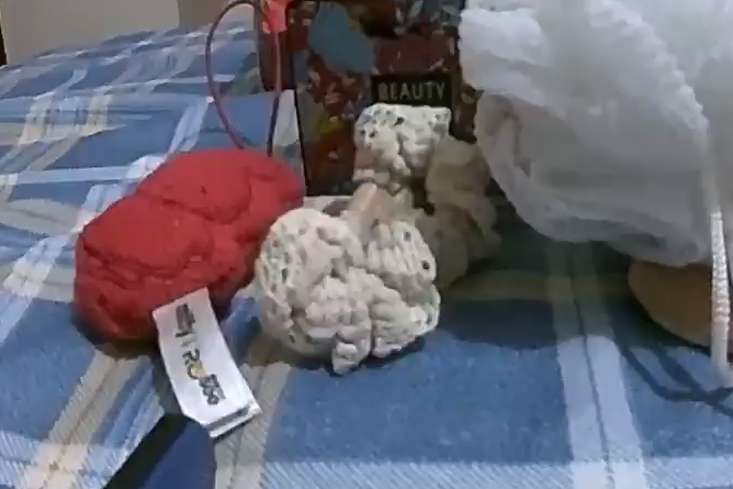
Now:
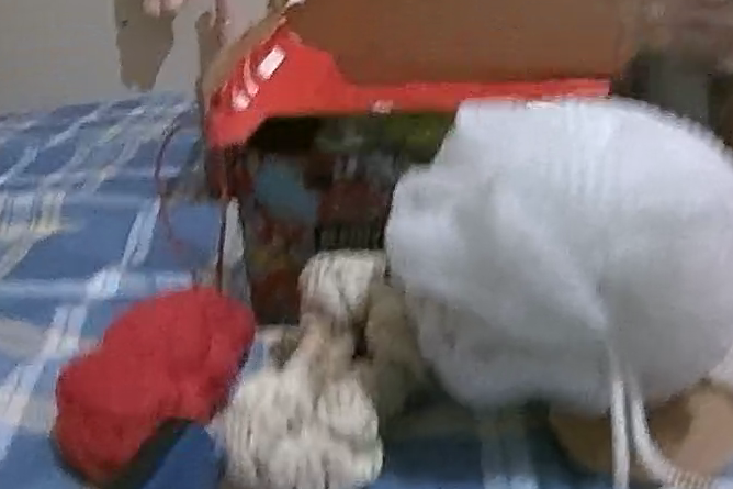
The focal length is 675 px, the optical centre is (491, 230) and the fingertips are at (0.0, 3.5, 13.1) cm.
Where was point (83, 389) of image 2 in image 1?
[105, 239]
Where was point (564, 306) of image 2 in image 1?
[660, 110]
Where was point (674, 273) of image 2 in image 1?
out of view
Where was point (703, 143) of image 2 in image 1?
out of view
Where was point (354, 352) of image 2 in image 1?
[413, 205]
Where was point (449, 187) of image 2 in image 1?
out of view
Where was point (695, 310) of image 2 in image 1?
out of view
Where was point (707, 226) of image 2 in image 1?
out of view
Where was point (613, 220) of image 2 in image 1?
[714, 16]
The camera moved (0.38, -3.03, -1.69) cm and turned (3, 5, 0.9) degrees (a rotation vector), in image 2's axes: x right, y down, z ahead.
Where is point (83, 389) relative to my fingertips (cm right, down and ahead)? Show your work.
In image 1: (105, 239)
Lens distortion: too large to triangulate
Depth by eye ≈ 14.3 cm
Right of the camera ≈ -10.2 cm
Down from the camera ≈ 4.0 cm
Offset = (right, down, depth) − fingertips = (-10.2, 4.0, 14.3) − (0.0, 3.5, 13.1) = (-10.2, 0.5, 1.2) cm
Between the fingers? no
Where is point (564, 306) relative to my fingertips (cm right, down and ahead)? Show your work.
In image 1: (660, 110)
Lens distortion: small
Corrected for the turn = (660, 110) rotated by (-3, -5, -0.9) degrees = (596, 146)
Disparity in y = 146 − 306 = -160 px
Pixels from centre = 146 − 230 = -84 px
Depth = (focal length × move down − pixels from centre × move ahead) / disparity = (675 × (-3.03) − (-84) × (-1.69)) / (-160) = (-2045.25 − 141.96) / (-160) = -2187.21 / (-160) = 13.7 cm
Right of the camera = (x − centre x) × depth / focal length = (564 − 491) × 13.7 / 675 = 1.5 cm
Down from the camera = (y − centre y) × depth / focal length = (306 − 230) × 13.7 / 675 = 1.5 cm
Offset = (right, down, depth) − fingertips = (1.5, 1.5, 13.7) − (0.0, 3.5, 13.1) = (1.5, -2.0, 0.6) cm
Between the fingers? maybe
